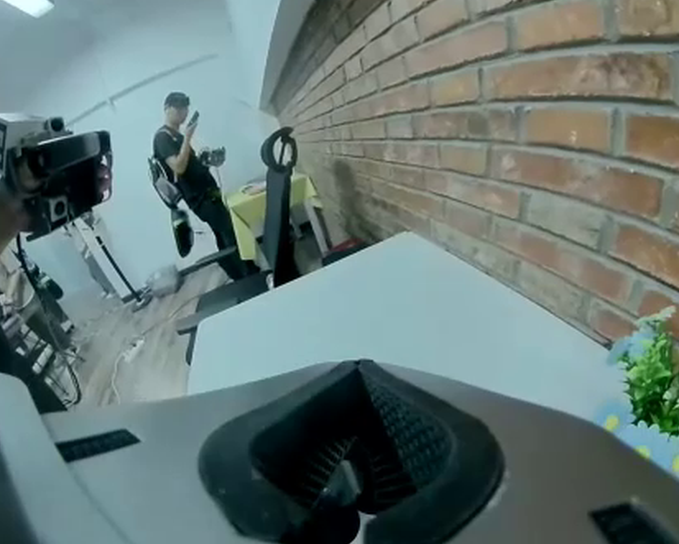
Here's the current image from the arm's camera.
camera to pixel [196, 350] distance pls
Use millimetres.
~502 mm
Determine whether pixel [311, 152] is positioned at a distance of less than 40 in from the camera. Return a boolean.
false
